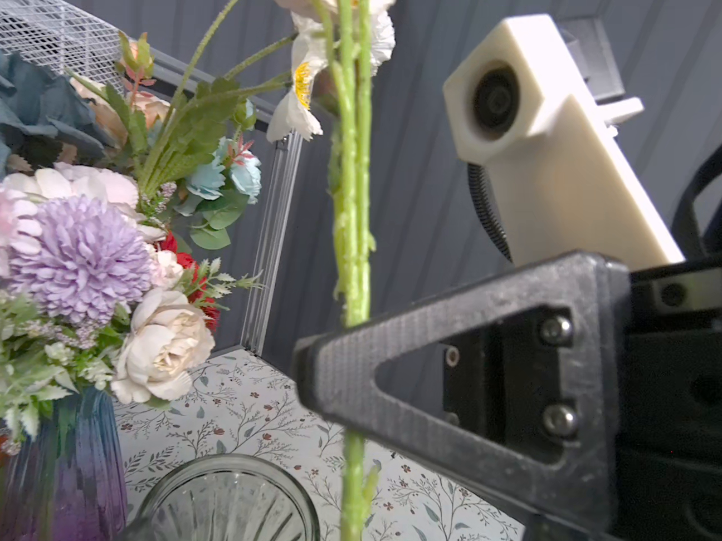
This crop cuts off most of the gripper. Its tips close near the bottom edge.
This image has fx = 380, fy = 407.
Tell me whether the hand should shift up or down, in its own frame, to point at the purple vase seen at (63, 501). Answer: down
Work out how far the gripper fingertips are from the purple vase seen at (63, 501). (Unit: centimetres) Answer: 34.7 cm
